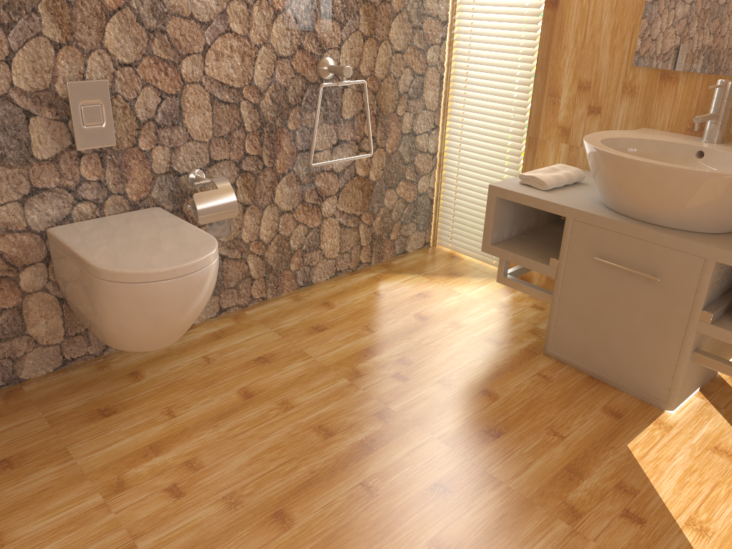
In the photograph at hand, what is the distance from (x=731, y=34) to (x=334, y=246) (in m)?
1.65

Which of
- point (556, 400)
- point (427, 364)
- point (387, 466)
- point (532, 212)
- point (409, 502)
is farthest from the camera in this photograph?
point (532, 212)

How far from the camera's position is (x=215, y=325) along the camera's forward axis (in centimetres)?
246

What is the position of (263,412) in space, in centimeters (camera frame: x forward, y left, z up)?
(197, 32, -43)

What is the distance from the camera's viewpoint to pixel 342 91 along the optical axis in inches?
100

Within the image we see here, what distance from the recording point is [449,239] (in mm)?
3223

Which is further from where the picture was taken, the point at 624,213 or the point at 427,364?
the point at 427,364

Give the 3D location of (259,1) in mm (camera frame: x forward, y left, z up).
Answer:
(2170, 366, 936)

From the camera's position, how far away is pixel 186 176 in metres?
2.20

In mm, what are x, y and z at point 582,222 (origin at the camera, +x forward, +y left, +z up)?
(2088, -712, 171)

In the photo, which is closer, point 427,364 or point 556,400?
point 556,400

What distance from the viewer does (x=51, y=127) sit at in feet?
6.07

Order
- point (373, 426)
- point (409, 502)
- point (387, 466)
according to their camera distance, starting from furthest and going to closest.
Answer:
1. point (373, 426)
2. point (387, 466)
3. point (409, 502)

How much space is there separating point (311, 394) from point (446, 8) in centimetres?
180

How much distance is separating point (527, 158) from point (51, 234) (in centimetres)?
190

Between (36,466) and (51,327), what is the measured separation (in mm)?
494

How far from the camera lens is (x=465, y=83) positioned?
2.89m

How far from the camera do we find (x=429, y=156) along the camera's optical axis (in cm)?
303

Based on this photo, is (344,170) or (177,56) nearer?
(177,56)

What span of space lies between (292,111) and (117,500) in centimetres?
148

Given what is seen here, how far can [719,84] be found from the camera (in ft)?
6.66

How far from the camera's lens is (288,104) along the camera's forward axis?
7.83 feet

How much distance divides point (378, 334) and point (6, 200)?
132 cm
